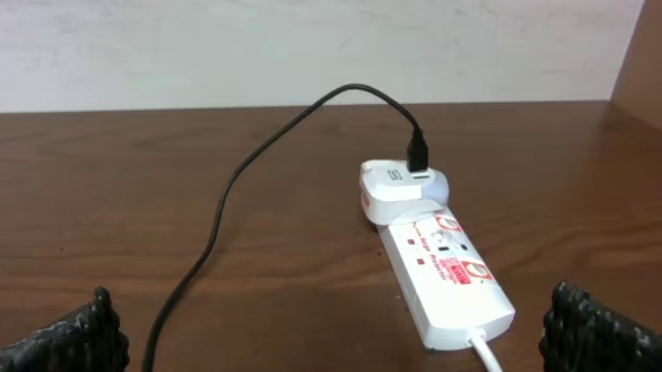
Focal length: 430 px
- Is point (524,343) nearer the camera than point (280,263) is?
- yes
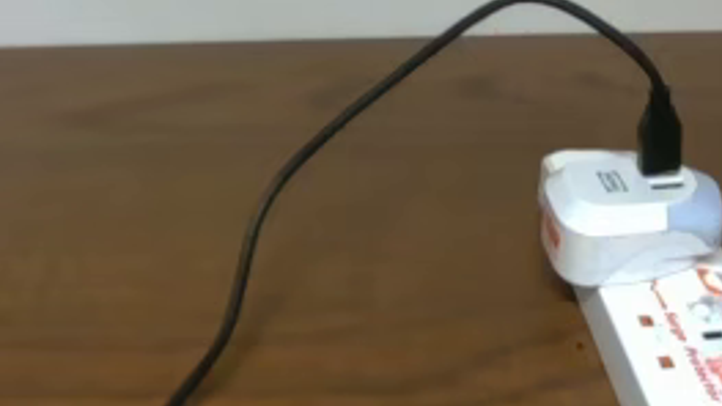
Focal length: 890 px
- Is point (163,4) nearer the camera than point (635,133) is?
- no
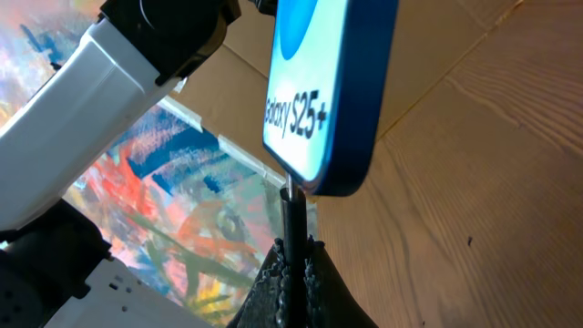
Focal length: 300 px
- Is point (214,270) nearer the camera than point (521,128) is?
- no
